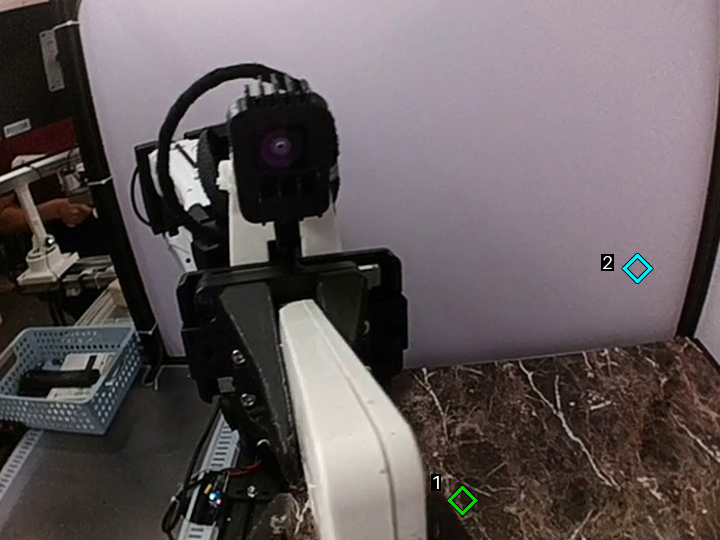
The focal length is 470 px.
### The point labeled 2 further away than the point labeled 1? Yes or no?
Yes.

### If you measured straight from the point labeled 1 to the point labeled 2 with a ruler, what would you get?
19.7 in.

